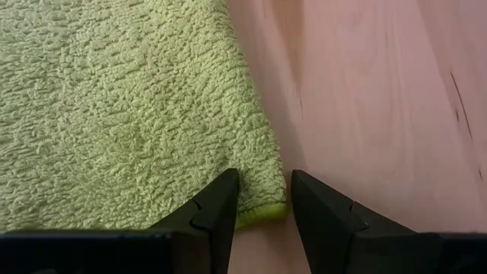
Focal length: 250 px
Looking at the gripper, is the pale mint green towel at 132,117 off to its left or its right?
Should be left.
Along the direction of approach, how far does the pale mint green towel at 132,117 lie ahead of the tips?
I'd say 1.0 cm.
